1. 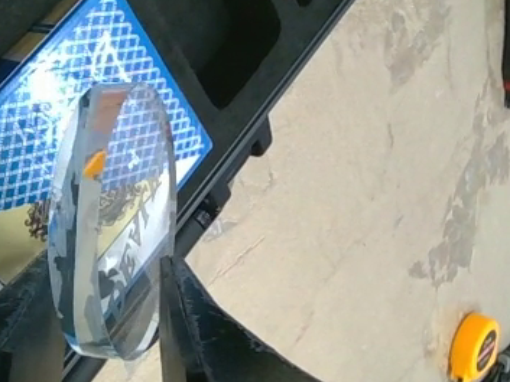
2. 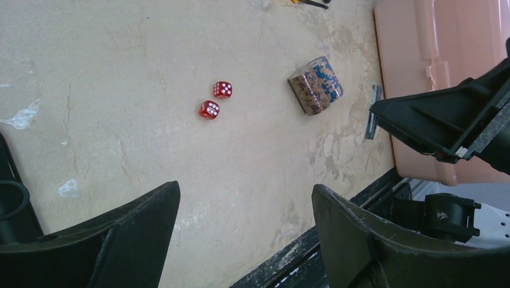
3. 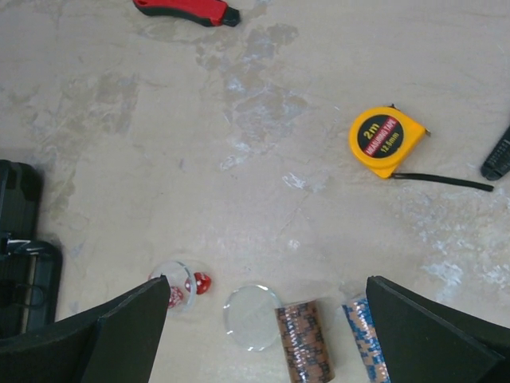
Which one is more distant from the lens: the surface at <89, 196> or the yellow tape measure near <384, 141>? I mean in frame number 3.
the surface at <89, 196>

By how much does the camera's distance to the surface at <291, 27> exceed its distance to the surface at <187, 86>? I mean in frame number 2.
114 millimetres

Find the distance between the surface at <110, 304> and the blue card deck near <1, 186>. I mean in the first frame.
43 millimetres

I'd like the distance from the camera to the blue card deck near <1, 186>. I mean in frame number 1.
137 millimetres

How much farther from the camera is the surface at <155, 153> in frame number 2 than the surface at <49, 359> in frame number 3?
212 millimetres

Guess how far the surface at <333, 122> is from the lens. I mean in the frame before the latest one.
473 millimetres

